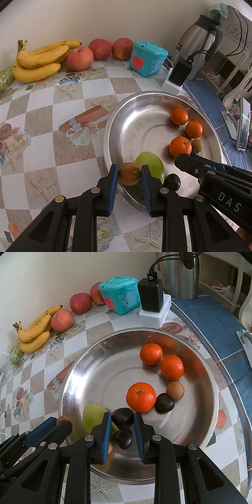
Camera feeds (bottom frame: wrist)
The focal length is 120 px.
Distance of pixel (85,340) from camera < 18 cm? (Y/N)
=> N
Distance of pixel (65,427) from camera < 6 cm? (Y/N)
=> N
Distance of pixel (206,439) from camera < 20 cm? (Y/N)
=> Y
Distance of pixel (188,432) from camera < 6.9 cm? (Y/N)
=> N
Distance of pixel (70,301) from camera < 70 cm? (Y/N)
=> Y
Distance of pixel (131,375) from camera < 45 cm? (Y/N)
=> Y
